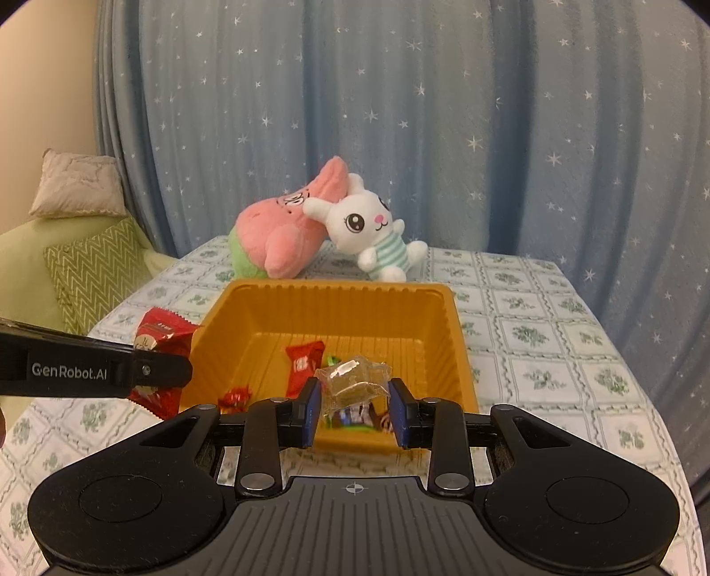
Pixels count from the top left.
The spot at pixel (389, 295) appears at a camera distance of 386 mm.
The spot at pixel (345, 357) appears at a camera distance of 383 mm.
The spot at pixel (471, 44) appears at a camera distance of 440 mm.
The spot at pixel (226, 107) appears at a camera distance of 799 mm.
